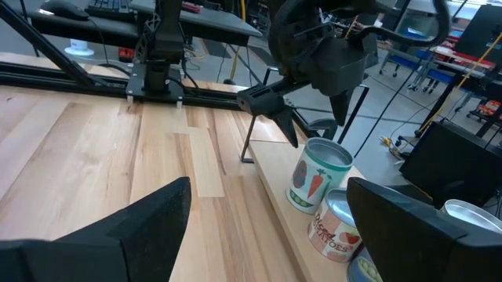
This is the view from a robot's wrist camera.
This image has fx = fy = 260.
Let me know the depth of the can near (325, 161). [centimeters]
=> 29.6 centimeters
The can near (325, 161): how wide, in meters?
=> 0.055 meters
